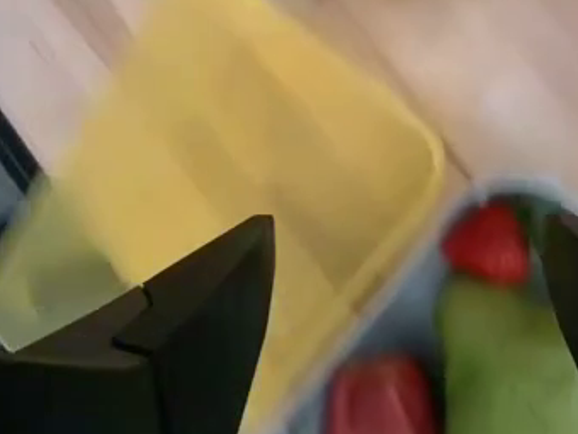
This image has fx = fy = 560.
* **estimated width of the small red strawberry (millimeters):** 32
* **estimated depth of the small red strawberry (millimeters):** 215
